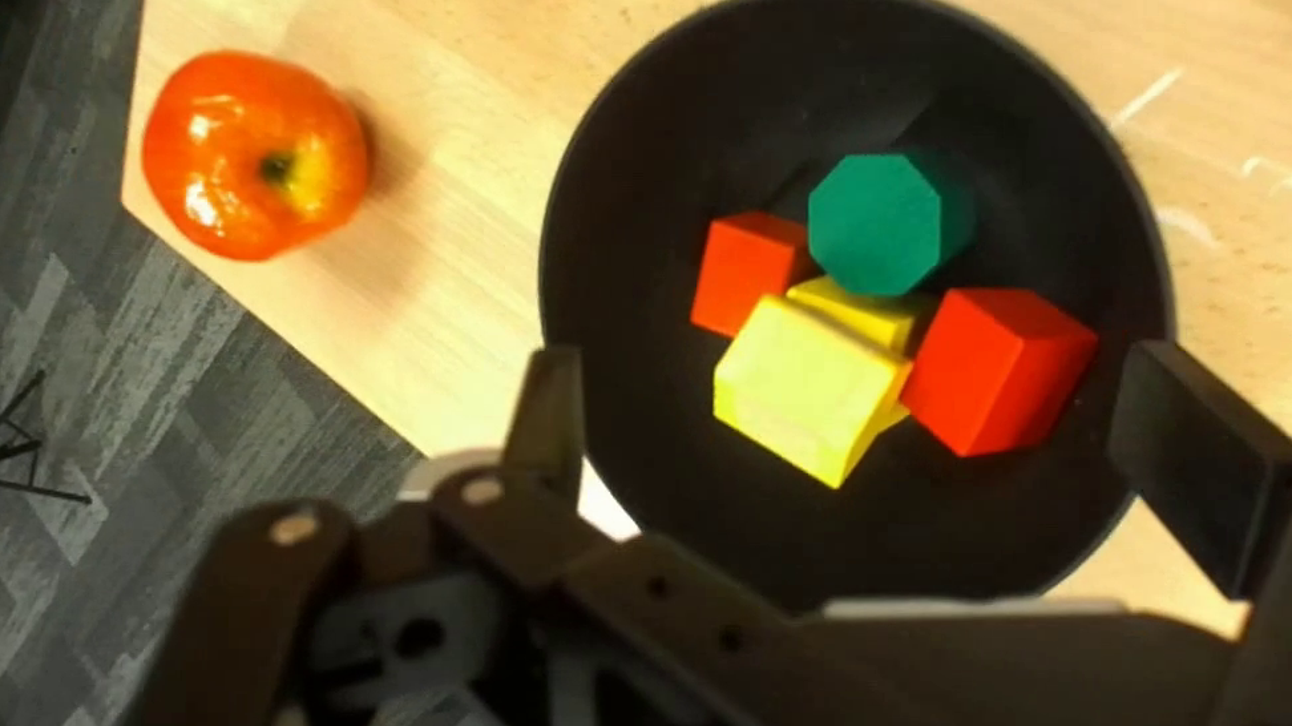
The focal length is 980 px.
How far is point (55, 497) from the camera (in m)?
2.39
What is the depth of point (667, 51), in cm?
24.3
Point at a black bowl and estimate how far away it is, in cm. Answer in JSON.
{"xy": [709, 101], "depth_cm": 27.2}
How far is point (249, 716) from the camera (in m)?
0.08
